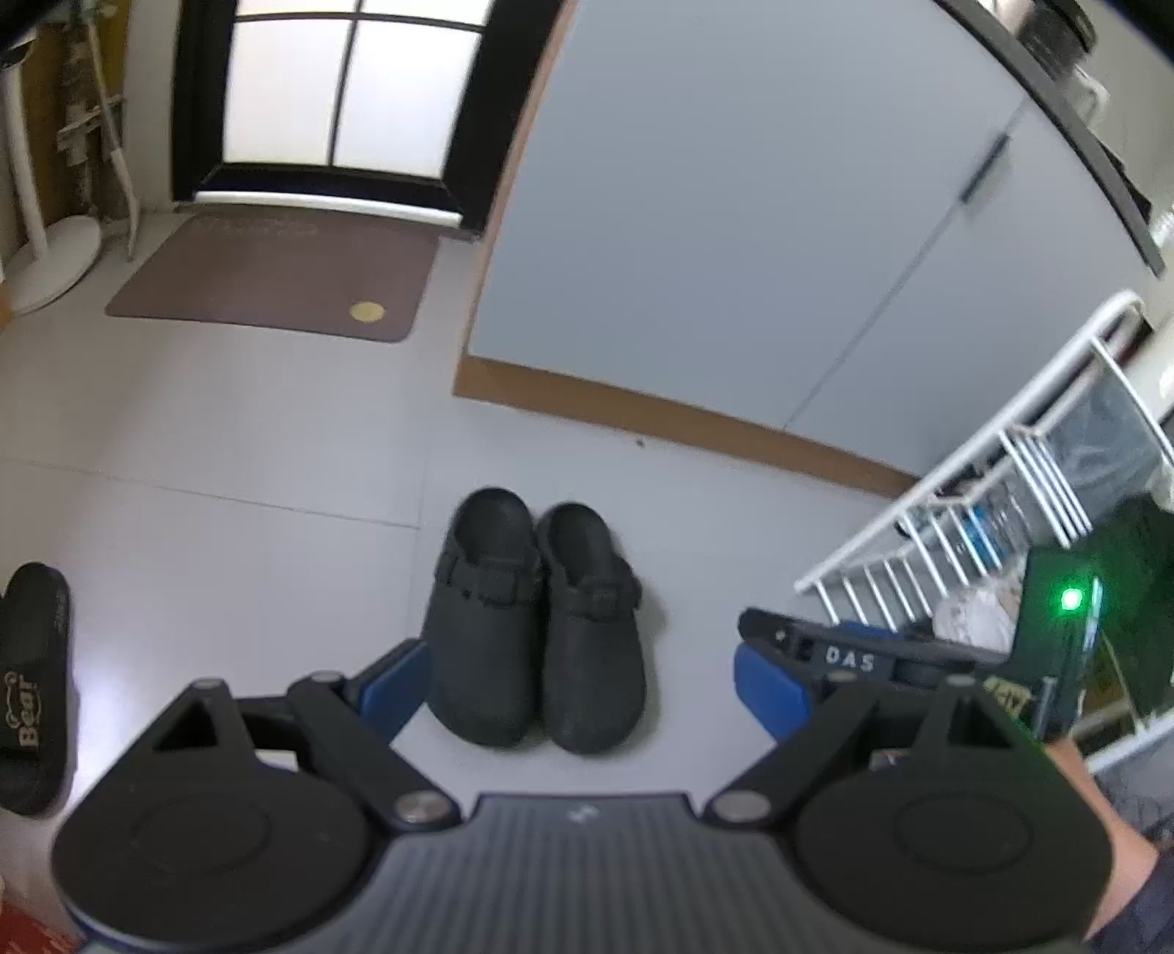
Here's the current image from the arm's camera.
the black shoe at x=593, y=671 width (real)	9.4 centimeters
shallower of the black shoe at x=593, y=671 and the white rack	the black shoe
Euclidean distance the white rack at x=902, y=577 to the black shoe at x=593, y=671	66.9 centimeters
